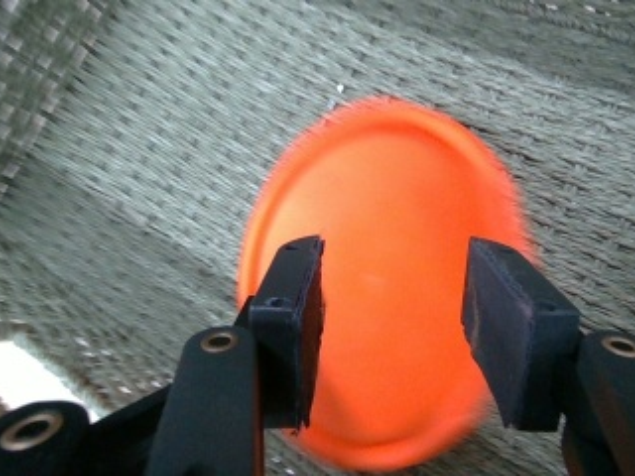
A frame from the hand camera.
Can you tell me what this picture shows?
A black two-fingered gripper is held over a round orange disc-like object lying on a grey-green woven surface.
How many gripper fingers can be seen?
There are two gripper fingers in view.
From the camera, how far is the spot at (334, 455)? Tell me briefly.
About 187 mm.
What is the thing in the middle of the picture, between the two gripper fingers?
A round orange disc, like a plate or frisbee
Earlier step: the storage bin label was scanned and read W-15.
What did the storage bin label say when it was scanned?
W-15
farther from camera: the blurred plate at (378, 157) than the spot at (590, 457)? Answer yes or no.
Yes
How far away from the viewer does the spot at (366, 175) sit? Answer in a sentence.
The camera is 212 mm from the spot at (366, 175).
